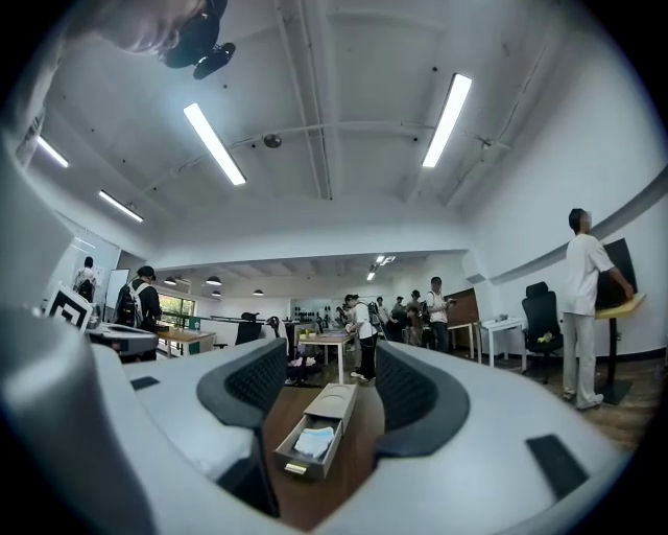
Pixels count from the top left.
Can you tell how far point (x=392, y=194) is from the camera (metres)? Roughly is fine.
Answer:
3.0 m.
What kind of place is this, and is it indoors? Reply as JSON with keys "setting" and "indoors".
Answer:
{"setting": "open-plan office or workshop", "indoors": true}
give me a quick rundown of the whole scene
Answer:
Wide fisheye view of a large white room with long ceiling lights, desks and several people standing around. In front, between the black gripper jaws, there's an open grey-beige box with something pale blue and white in it, on a brown wood-look surface. On the right, someone in a white t-shirt and light trousers stands at a small raised table.
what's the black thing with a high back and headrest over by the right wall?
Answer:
An office chair
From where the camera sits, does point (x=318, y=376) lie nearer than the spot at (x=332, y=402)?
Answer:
No.
